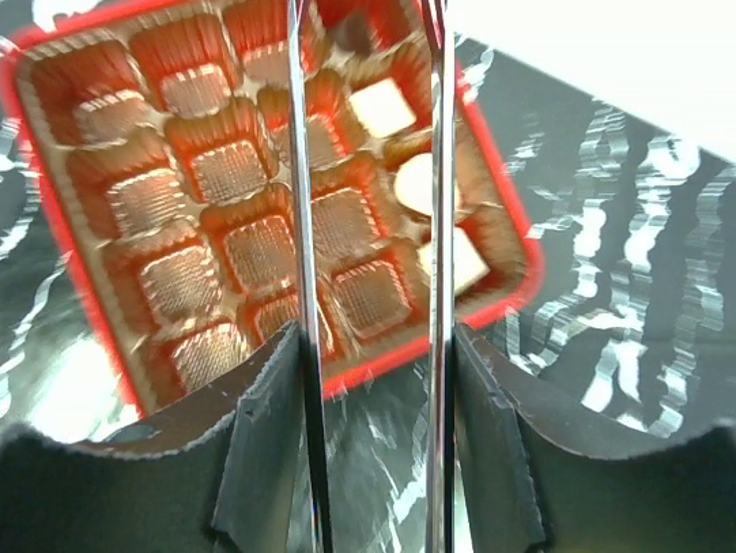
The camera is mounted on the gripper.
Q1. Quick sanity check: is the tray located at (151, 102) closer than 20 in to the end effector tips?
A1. Yes

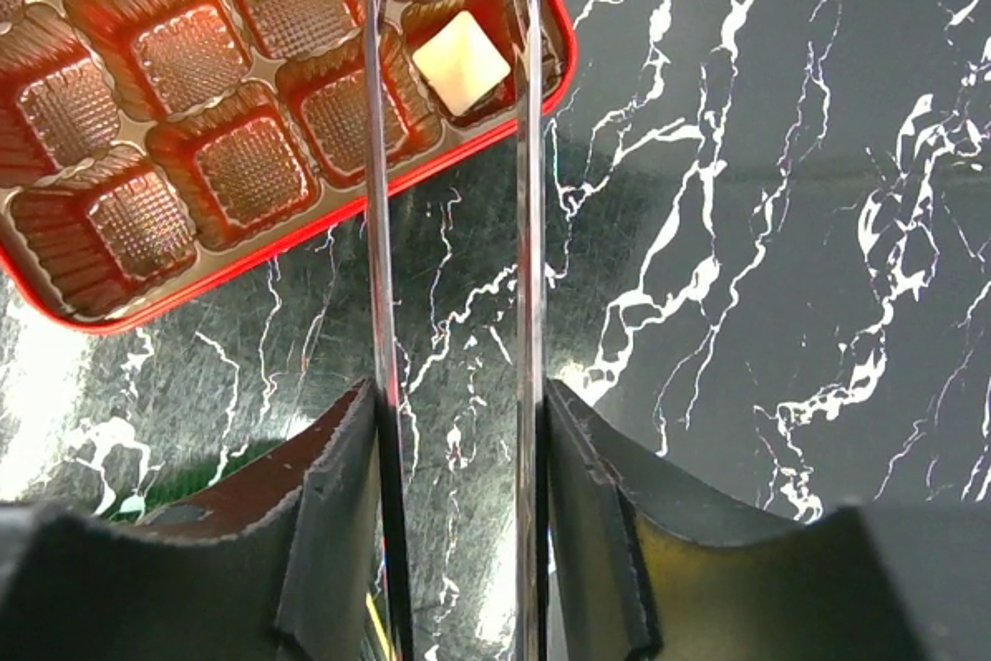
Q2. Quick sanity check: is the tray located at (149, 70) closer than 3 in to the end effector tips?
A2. No

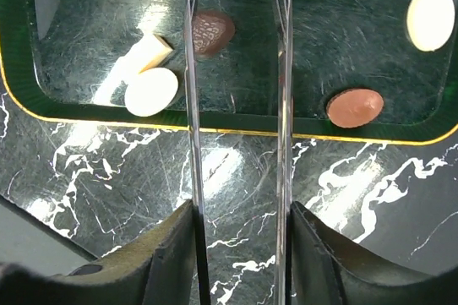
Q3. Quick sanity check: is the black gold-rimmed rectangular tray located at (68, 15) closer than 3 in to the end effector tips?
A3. No

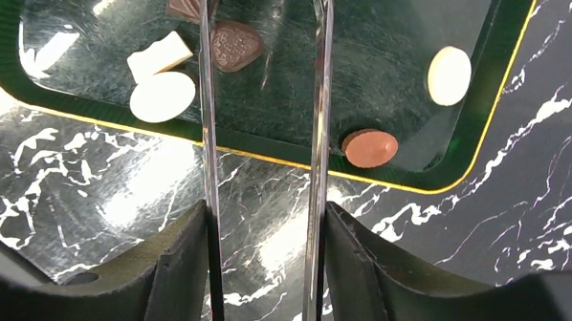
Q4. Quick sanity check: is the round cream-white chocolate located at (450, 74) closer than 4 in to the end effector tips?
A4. No

